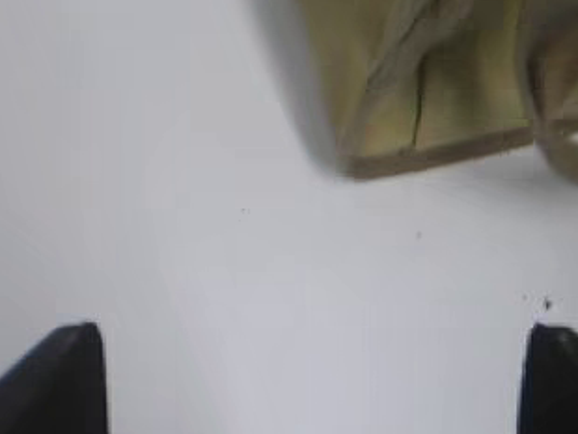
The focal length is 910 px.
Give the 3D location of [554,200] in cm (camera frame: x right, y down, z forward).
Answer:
(11.5, -0.7, 39.5)

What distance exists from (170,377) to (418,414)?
0.100 m

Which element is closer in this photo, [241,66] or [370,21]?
[370,21]

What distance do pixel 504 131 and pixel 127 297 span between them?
165 millimetres

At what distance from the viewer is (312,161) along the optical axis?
15.51 inches

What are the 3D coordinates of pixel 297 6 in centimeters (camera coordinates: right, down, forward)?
(0.4, -9.2, 39.5)

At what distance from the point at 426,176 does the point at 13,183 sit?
0.175 m

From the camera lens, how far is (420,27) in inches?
10.35

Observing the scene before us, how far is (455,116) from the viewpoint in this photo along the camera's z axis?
349mm

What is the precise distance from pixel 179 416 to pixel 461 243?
0.445ft

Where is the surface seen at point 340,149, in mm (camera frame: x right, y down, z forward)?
(21, -28, 376)

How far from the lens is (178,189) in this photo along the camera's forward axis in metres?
0.388

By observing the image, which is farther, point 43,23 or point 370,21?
point 43,23

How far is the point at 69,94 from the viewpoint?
15.57 inches

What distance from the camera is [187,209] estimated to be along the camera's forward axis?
38.6cm

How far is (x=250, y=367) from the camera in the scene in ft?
1.220

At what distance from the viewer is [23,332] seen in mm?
371

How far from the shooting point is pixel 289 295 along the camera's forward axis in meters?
0.379

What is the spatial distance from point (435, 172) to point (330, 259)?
60mm

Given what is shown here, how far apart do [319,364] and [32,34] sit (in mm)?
190
